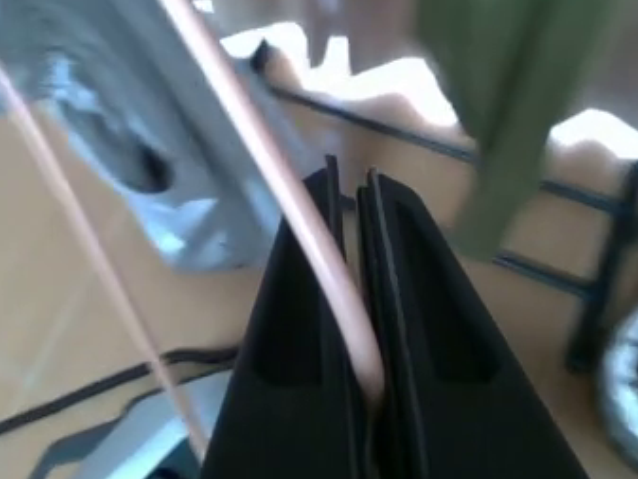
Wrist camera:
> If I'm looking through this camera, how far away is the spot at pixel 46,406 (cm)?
101.9 centimeters.
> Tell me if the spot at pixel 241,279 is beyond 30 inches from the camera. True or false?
True.
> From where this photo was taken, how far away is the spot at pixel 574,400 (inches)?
About 38.5 inches from the camera.
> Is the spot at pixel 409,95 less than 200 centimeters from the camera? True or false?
True.
